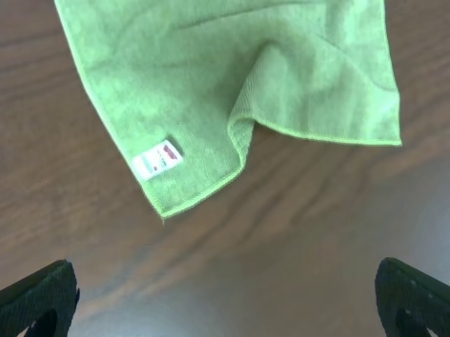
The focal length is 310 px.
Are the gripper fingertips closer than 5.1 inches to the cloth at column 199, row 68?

nope

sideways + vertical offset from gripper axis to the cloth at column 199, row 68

left: 0.8 inches / up: 1.6 inches

